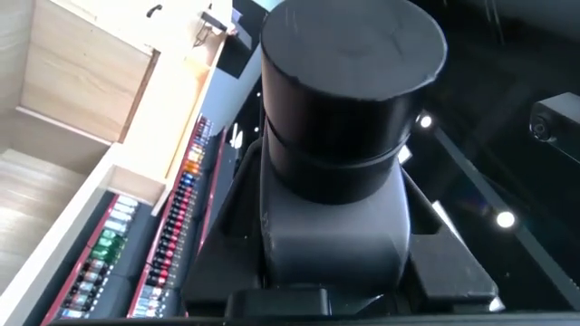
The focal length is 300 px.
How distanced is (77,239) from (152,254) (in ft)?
0.57

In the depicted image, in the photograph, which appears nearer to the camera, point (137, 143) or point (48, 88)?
point (48, 88)

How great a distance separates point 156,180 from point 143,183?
0.139 feet

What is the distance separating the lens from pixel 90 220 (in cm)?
76.0

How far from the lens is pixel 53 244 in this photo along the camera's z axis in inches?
21.17

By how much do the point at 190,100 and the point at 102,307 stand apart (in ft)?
3.56

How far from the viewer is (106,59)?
0.72m

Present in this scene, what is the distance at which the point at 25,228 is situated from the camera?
68.7 cm

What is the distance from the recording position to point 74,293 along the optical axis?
625 mm

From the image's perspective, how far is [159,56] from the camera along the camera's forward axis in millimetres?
731

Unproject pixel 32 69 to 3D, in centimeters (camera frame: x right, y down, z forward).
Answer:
(-62.3, -22.3, 71.3)

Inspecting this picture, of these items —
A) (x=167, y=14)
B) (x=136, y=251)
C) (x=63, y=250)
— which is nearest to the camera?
(x=63, y=250)

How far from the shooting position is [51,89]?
74.5cm

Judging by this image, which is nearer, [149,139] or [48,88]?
[48,88]

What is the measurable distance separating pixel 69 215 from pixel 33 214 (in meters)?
0.22

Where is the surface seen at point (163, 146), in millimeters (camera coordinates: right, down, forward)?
(-488, -58, 1155)

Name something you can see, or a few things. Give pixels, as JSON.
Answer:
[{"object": "dark bottle", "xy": [188, 179]}]

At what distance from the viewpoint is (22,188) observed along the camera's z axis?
0.74 metres
